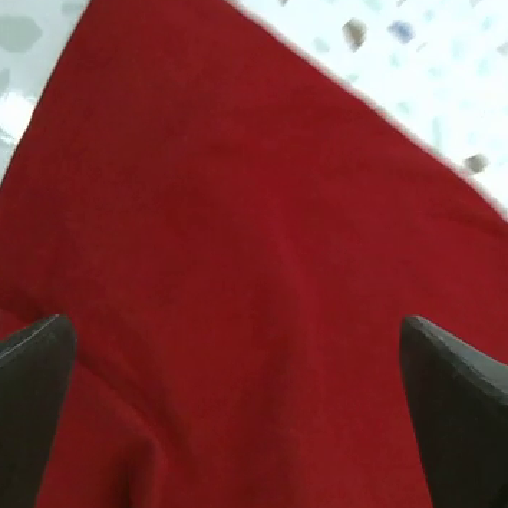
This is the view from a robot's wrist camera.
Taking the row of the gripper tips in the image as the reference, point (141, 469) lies below it.
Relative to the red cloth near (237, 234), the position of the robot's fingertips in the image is lower.
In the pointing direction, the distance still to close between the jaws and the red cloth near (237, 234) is 0.145 m.
